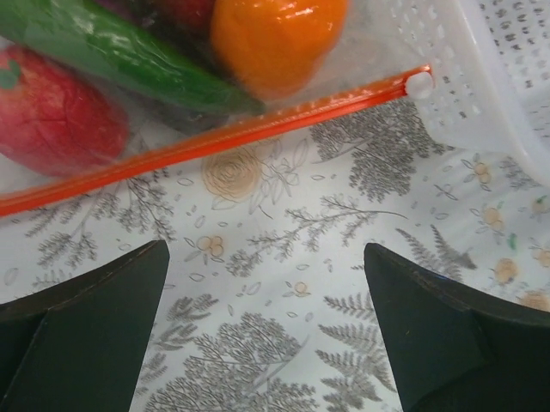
(1) Relative to the gripper, which way, left or right in the camera view, is the green cucumber's sideways misalignment?
Solution: left
(2) Would shoving the green cucumber rightward bring it closer to the middle of the picture?
Solution: yes
